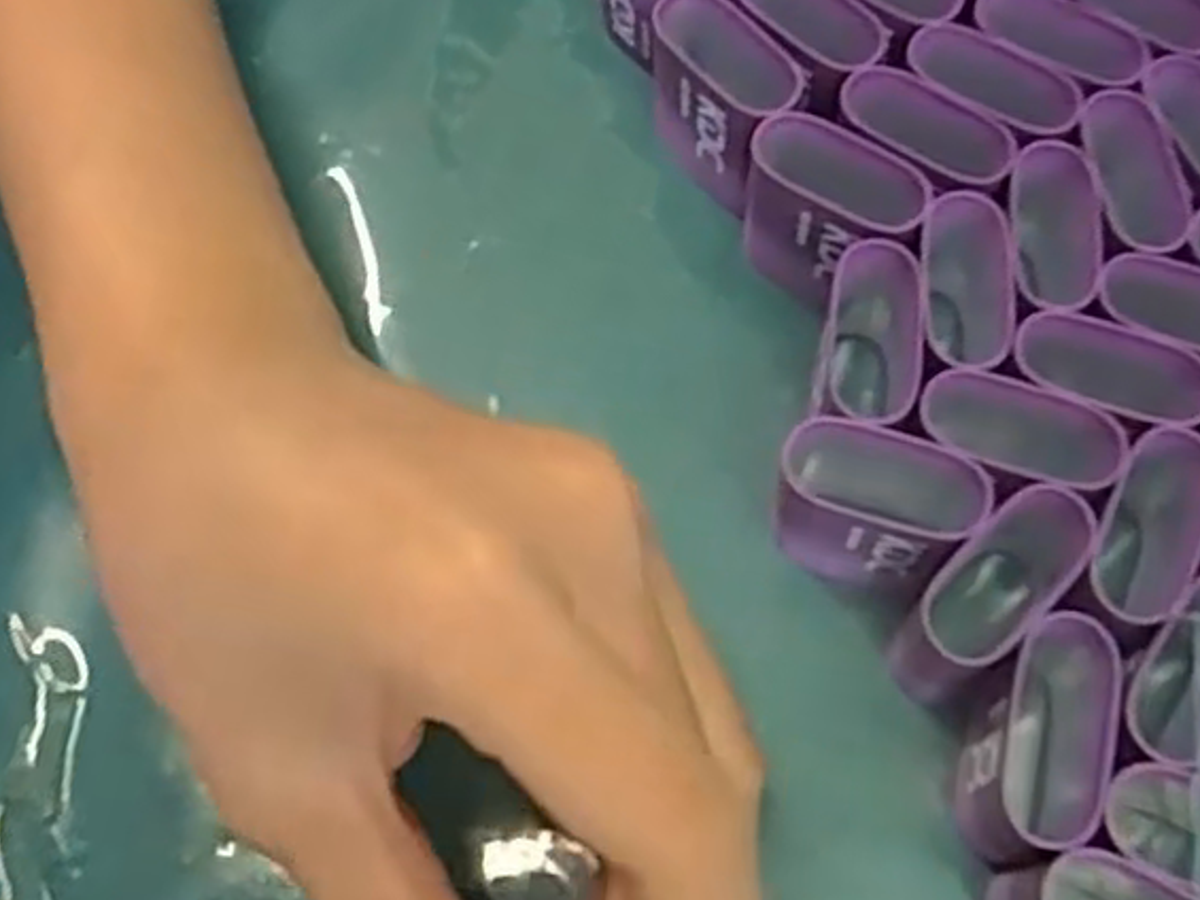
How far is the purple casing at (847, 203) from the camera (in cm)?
26.4
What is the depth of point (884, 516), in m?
0.226
